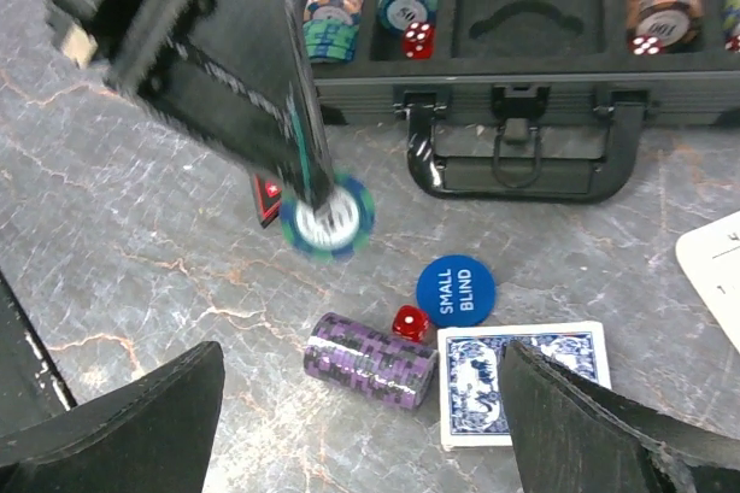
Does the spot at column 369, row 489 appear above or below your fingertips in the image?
below
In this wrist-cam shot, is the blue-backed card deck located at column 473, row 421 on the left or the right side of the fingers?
right
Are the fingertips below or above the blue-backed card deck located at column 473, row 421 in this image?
above
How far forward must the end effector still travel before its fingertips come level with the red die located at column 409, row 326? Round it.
10 centimetres
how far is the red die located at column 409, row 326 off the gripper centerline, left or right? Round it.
right by 3 centimetres
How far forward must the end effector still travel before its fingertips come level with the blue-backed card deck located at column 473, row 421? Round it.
4 centimetres
